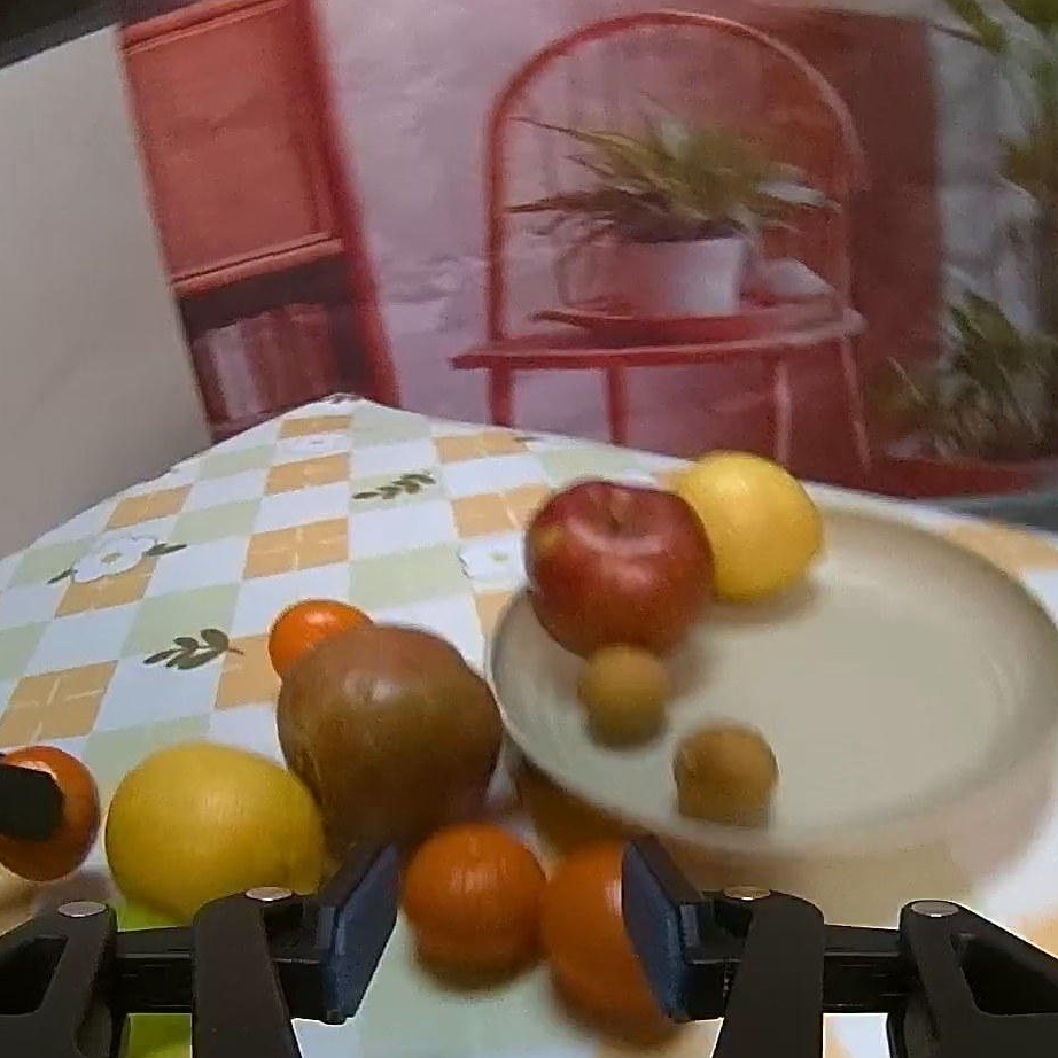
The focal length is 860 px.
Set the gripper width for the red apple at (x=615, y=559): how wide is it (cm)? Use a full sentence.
The red apple at (x=615, y=559) measures 6.2 centimeters across.

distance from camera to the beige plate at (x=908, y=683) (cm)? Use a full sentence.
The distance from the camera to the beige plate at (x=908, y=683) is 27.5 centimeters.

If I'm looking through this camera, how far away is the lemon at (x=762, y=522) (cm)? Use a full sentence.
In this image, the depth of the lemon at (x=762, y=522) is roughly 30.6 centimeters.

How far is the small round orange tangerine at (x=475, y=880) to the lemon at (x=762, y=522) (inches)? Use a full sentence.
A string stretched from the small round orange tangerine at (x=475, y=880) to the lemon at (x=762, y=522) would measure 7.0 inches.

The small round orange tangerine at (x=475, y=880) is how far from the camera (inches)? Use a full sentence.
The z-distance from the camera to the small round orange tangerine at (x=475, y=880) is 8.1 inches.

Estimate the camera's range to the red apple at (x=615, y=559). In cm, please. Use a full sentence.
Relative to the camera, the red apple at (x=615, y=559) sits at a depth of 27.3 centimeters.

